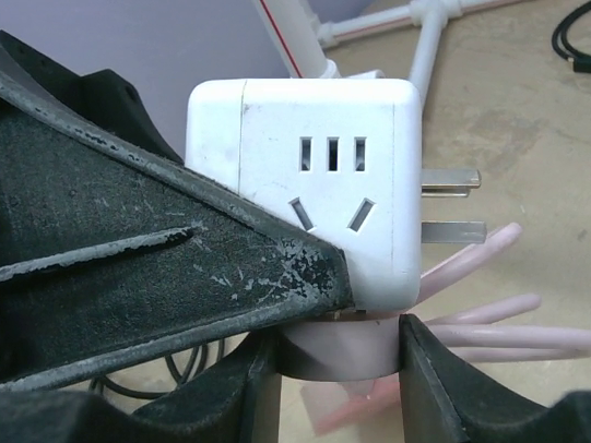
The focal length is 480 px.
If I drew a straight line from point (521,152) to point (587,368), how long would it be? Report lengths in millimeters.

about 212 millimetres

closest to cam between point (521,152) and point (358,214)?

point (358,214)

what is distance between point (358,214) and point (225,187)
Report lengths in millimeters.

about 31 millimetres

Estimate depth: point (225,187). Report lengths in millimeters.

about 112 millimetres

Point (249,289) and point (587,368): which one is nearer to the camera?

point (249,289)

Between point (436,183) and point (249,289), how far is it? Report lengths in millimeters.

about 56 millimetres

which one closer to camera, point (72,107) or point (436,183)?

point (436,183)

